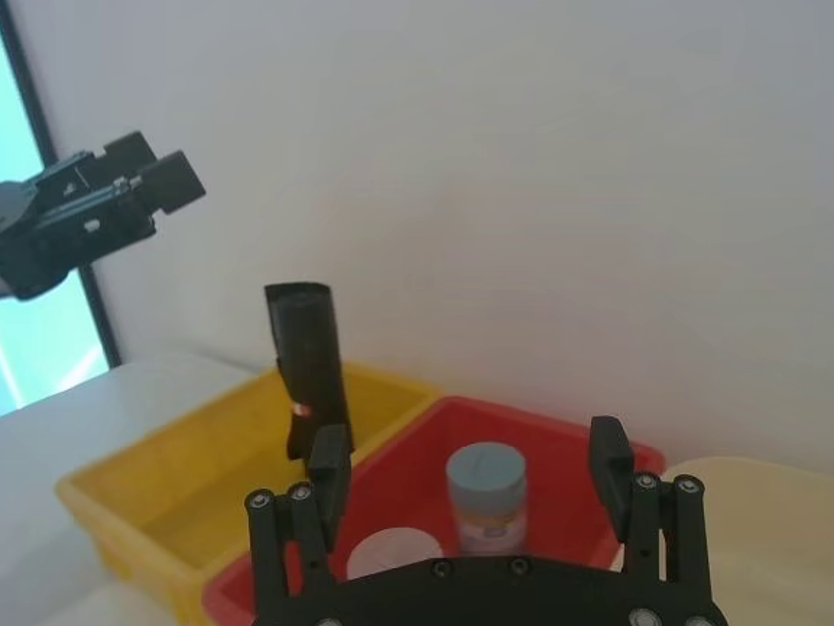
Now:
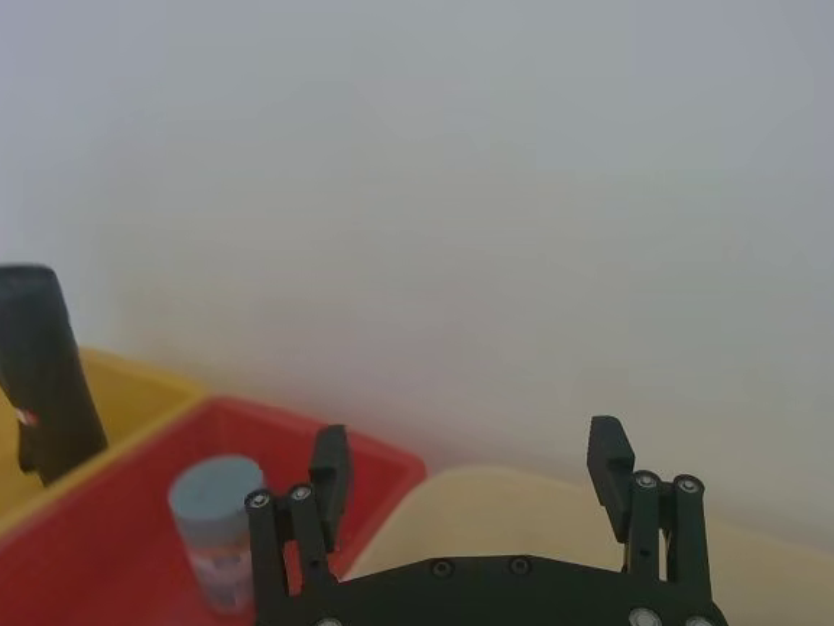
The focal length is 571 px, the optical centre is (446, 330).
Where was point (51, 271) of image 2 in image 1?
[328, 288]
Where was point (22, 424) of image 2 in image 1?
[295, 415]
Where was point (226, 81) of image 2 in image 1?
[470, 118]
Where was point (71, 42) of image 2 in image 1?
[330, 100]
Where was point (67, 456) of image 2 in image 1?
hidden
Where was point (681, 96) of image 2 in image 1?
out of view
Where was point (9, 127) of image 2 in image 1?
[267, 175]
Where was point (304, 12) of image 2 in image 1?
[553, 52]
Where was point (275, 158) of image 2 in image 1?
[511, 180]
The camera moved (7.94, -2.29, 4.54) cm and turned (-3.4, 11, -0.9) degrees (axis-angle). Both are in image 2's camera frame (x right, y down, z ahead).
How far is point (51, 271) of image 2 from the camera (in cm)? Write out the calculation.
In image 1: (328, 288)
Lens distortion: small
With the camera's turn undone = (328, 288) rotated by (3.4, -11, 0.9) degrees = (207, 247)
Disparity in x = 207 − 51 = 156 px
Pixels from centre = 207 − 446 = -239 px
Depth = (focal length × move right − pixels from centre × move ahead) / disparity = (571 × 7.94 − (-239) × 4.54) / 156 = (4533.74 − (-1085.06)) / 156 = 5618.8 / 156 = 36.0 cm
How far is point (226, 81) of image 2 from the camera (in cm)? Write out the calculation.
In image 1: (470, 118)
Lens distortion: small
With the camera's turn undone = (470, 118) rotated by (3.4, -11, 0.9) degrees = (363, 76)
Disparity in x = 363 − 226 = 137 px
Pixels from centre = 363 − 446 = -83 px
Depth = (focal length × move right − pixels from centre × move ahead) / disparity = (571 × 7.94 − (-83) × 4.54) / 137 = (4533.74 − (-376.82)) / 137 = 4910.56 / 137 = 35.8 cm
